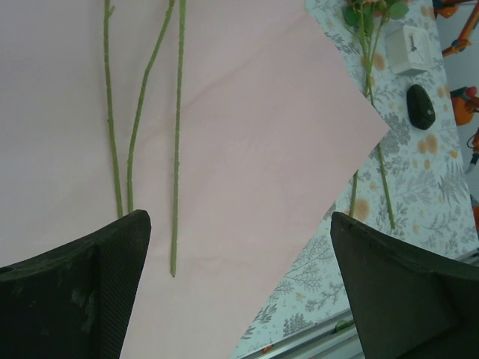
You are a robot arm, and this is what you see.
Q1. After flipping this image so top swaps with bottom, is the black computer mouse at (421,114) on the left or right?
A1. Right

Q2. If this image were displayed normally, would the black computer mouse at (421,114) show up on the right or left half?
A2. Right

